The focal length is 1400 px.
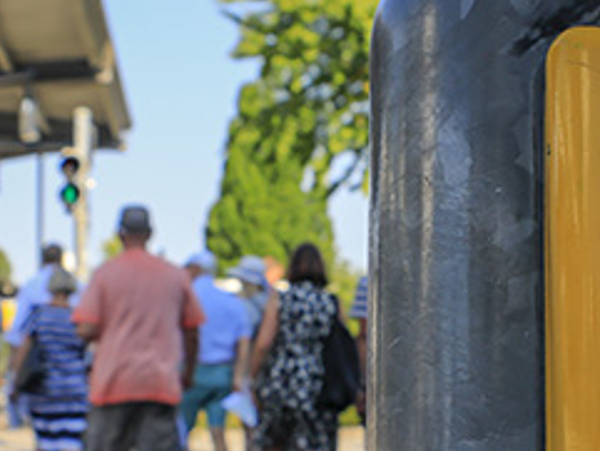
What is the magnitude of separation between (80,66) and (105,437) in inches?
794

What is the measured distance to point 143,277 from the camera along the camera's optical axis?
7.11 m

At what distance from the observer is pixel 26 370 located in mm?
9381

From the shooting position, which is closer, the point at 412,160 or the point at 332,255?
the point at 412,160

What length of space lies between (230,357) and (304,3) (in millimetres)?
8447

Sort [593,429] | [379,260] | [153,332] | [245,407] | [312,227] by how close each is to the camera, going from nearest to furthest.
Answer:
[593,429] → [379,260] → [153,332] → [245,407] → [312,227]

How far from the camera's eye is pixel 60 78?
2663cm

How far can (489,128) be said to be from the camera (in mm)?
1277

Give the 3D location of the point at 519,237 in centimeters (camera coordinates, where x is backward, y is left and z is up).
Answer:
(-125, -20, -1)

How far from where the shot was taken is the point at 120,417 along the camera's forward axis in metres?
6.98

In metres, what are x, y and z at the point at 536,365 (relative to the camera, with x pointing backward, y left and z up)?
(-1.23, -0.21, -0.12)

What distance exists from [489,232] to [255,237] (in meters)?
52.0

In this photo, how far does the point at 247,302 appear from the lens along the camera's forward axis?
422 inches

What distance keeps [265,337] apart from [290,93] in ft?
34.0

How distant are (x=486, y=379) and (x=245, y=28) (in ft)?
57.4

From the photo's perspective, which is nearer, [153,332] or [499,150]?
[499,150]

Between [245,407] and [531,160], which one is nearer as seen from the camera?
[531,160]

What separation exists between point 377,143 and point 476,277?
21 centimetres

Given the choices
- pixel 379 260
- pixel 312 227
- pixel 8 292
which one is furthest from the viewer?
pixel 312 227

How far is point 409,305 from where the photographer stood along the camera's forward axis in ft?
4.34

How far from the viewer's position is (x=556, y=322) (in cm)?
120

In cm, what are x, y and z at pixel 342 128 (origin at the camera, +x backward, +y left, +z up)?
(-1812, -55, 125)

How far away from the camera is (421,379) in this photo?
129 cm
